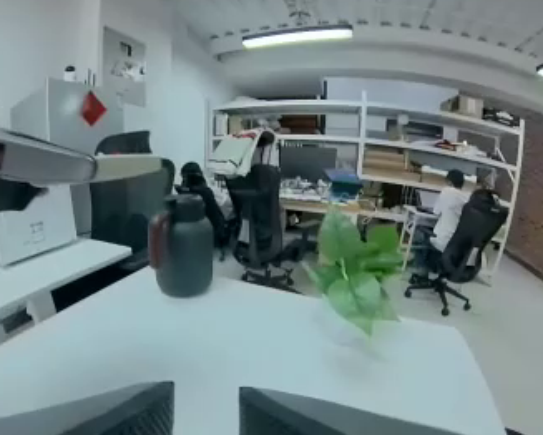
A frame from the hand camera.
Of the spot at [128, 63] and the spot at [122, 319], the one farther from the camera is the spot at [128, 63].
Between the spot at [70, 243] and the spot at [75, 92], the one that comes first in depth is the spot at [70, 243].
The estimated depth of the spot at [379, 73] from the camera is 3.43 metres.
